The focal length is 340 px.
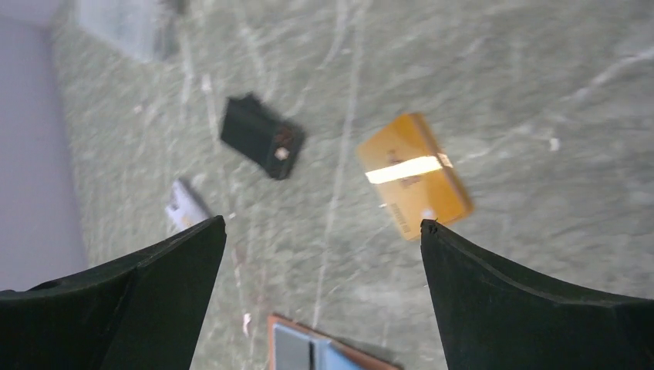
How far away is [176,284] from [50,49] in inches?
35.56

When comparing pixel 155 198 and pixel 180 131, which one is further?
pixel 155 198

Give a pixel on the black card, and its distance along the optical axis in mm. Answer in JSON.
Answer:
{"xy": [262, 136], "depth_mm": 345}

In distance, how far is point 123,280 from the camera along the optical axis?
7.9cm

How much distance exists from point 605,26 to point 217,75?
14.06 inches

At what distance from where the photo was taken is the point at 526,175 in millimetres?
220

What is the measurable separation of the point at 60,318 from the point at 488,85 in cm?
24.6

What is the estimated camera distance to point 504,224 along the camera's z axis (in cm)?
23.0

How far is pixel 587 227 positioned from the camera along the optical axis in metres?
0.20

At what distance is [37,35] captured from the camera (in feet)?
2.34

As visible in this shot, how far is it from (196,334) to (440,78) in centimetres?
22.3

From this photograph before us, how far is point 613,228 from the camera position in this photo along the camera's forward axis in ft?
0.64

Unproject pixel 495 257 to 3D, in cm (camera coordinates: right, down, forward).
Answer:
(4.8, 2.2, 9.9)

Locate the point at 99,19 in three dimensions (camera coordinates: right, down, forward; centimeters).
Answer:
(-33.6, -23.6, 47.7)

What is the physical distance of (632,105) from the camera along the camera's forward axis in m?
0.19

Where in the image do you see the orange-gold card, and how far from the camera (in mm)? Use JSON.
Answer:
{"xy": [412, 176], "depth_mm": 256}

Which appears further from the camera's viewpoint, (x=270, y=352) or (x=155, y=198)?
(x=155, y=198)

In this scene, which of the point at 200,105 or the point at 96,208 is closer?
the point at 200,105

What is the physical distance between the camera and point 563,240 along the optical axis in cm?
21.1
